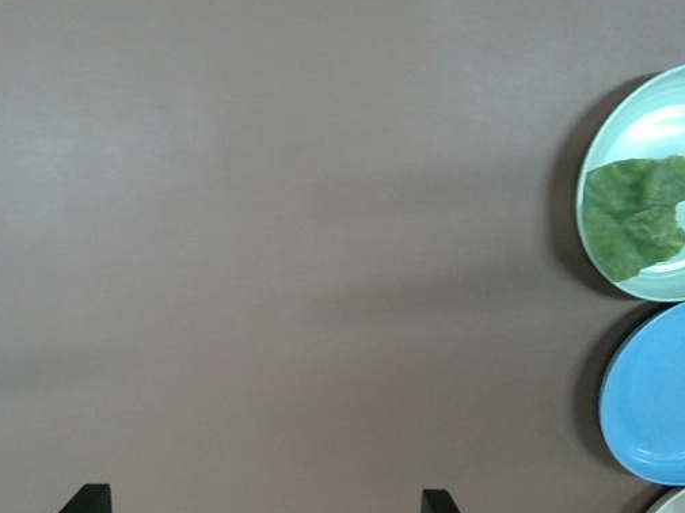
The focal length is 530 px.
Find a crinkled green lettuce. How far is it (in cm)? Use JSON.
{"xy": [635, 234], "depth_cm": 46.7}
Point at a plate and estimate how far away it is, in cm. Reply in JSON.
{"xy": [665, 390], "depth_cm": 51.4}
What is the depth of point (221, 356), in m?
0.488
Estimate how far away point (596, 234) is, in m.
0.465
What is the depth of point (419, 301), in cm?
48.7
